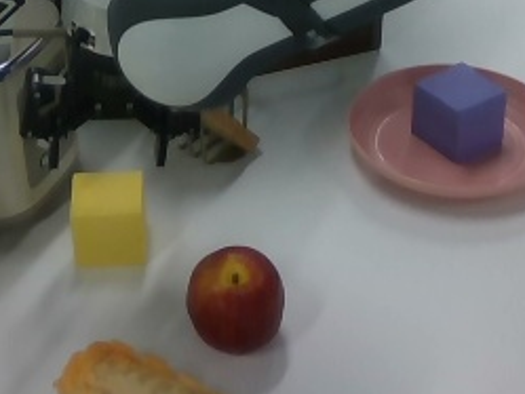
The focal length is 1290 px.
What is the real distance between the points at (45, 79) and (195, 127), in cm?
13.4
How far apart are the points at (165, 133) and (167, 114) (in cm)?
1.9
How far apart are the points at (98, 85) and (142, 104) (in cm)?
6.2
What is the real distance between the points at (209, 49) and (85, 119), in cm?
27.7
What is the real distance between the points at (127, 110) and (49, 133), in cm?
7.1
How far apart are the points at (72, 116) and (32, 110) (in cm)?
3.3
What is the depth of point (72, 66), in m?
1.001
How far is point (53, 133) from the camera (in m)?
1.058
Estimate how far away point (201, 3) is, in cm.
77.3
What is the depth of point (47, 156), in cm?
108.7
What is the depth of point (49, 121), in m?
1.067
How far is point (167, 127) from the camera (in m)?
1.062
